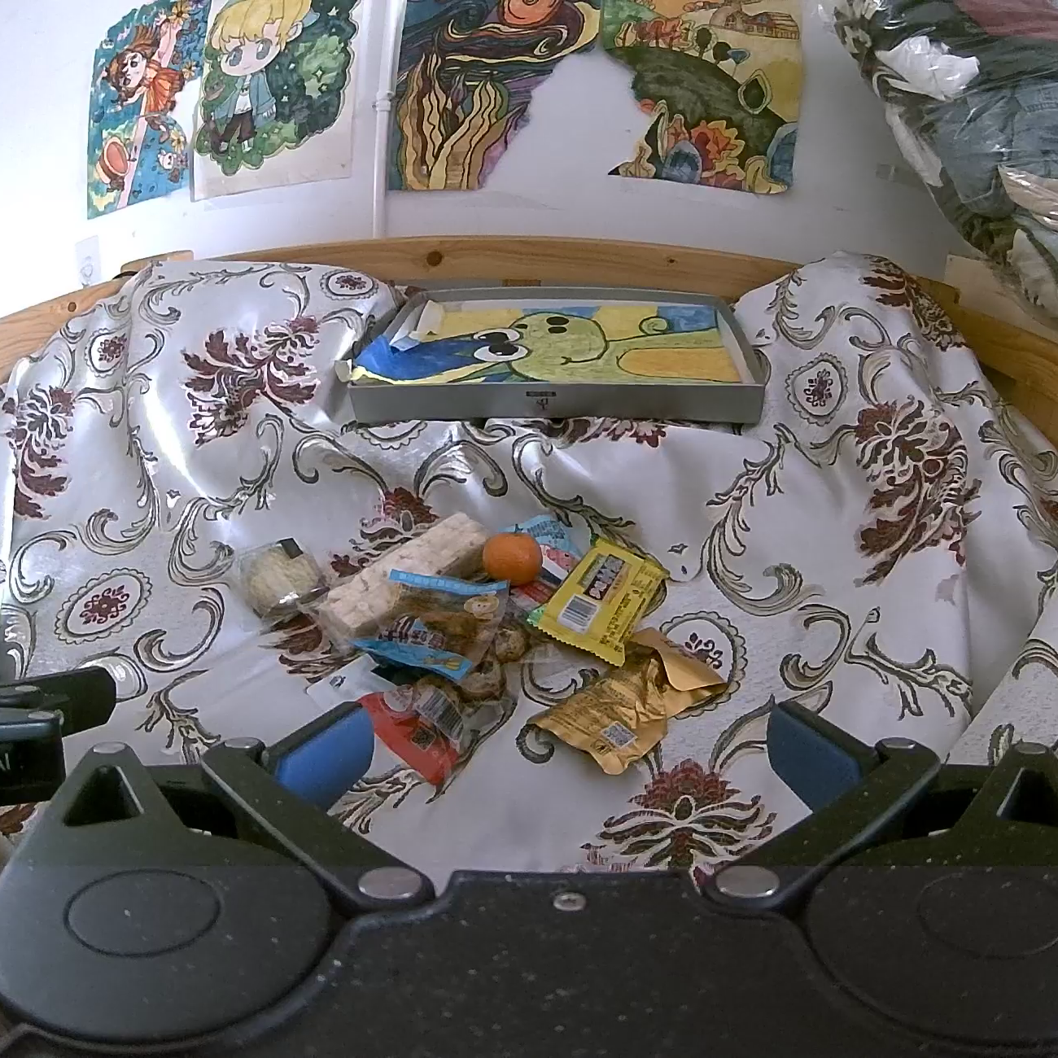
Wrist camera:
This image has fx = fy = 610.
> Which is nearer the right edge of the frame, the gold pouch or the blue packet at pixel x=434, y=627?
the gold pouch
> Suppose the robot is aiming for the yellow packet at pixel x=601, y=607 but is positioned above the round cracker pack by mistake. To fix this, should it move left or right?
right
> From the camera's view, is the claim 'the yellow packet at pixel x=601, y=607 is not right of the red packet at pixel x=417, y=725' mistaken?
yes
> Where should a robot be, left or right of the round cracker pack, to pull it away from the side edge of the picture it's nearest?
right
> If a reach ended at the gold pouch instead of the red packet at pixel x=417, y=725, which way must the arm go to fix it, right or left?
left
